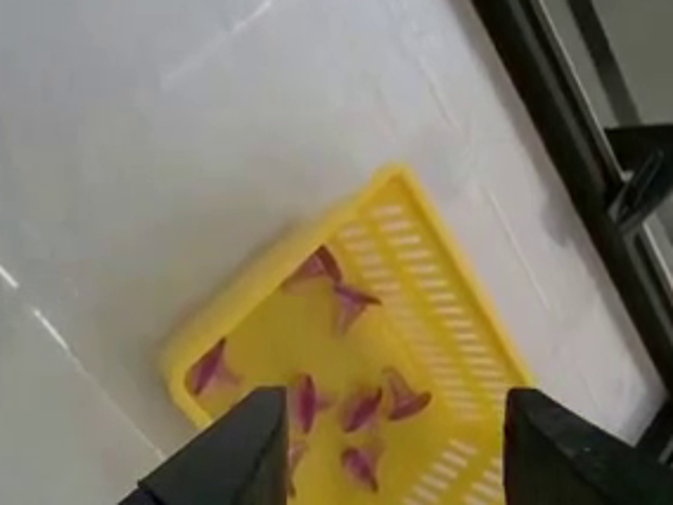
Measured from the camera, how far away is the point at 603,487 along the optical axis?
7.6cm

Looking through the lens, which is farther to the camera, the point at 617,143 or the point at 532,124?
the point at 617,143

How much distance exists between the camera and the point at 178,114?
0.285 m

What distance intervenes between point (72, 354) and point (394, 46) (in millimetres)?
186

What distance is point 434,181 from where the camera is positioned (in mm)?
355

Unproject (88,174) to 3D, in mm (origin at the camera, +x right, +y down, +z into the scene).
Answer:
(-85, -27, 267)

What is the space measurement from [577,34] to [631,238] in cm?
139.0

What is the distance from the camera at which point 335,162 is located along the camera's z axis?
1.062 ft

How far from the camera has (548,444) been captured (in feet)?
0.287

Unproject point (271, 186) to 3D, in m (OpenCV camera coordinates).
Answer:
(-0.026, -0.026, 0.307)

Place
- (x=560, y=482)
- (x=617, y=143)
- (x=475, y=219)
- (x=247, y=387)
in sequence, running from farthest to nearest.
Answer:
(x=617, y=143) > (x=475, y=219) > (x=247, y=387) > (x=560, y=482)

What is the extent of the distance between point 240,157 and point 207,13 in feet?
0.176

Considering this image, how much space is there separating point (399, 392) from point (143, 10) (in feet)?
0.604

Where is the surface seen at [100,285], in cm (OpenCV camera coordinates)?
(-8.2, 1.2, 26.9)

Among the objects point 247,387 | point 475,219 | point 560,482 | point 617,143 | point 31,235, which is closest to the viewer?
point 560,482

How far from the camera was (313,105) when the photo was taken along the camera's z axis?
0.317 metres

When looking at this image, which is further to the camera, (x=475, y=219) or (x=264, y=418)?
(x=475, y=219)

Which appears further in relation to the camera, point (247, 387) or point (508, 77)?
point (508, 77)

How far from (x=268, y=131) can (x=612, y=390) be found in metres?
0.253

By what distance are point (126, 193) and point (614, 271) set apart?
27.3 centimetres

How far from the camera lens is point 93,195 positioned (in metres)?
0.267

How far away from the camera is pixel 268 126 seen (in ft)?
1.003

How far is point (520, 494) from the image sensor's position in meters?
0.097
